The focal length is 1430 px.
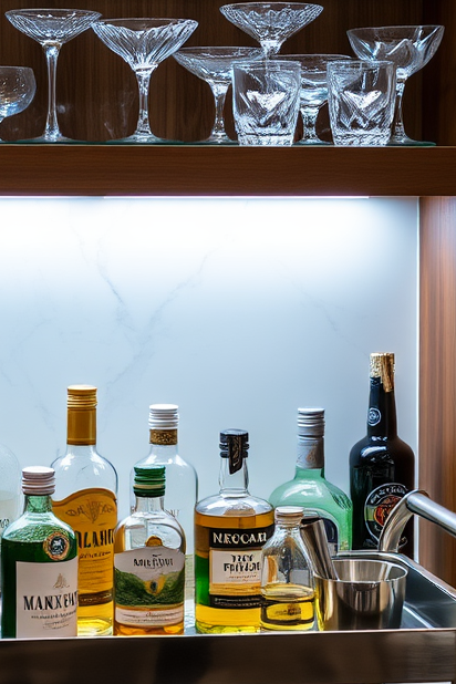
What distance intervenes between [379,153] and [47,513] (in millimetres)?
639

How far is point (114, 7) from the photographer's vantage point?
6.77 ft

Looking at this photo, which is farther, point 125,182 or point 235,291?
point 235,291

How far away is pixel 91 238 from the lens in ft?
6.96

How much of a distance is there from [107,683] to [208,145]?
68 cm

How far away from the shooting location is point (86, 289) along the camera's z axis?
6.98 ft

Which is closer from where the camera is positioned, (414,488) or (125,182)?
(125,182)

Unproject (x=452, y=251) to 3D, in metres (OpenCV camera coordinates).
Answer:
(0.32, -0.13, 2.07)

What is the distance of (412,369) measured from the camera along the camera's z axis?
224 cm

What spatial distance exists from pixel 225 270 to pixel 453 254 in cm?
34

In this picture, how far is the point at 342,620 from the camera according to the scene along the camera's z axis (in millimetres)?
1722

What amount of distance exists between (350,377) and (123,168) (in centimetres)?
61

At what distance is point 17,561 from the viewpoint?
1.58m

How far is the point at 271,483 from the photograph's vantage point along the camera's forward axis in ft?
7.24

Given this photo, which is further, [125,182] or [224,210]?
[224,210]

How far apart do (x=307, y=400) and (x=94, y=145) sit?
2.05ft

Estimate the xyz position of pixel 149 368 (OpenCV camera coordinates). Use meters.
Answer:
(-0.12, 0.04, 2.16)

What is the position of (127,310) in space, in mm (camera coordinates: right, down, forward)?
(-150, -47, 2145)

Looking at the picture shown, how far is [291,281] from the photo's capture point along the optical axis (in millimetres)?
2198

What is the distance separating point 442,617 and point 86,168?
69cm

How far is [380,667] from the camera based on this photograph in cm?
160
